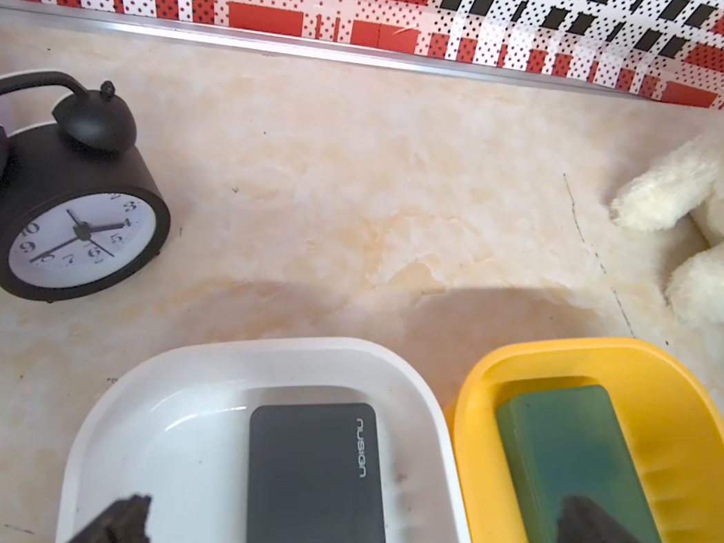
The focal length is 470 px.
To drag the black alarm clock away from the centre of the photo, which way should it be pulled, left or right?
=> left
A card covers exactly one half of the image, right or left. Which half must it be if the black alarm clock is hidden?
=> left
